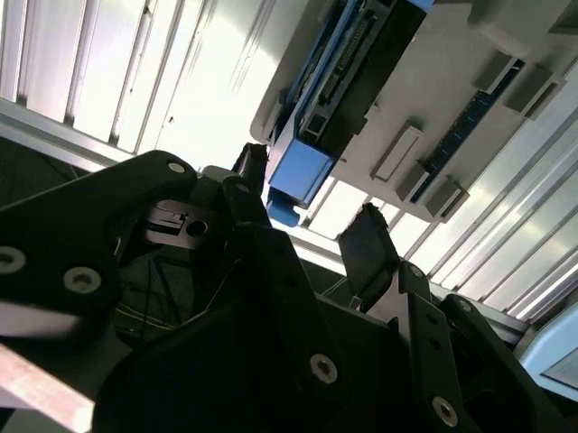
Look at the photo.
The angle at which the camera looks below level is 60 deg.
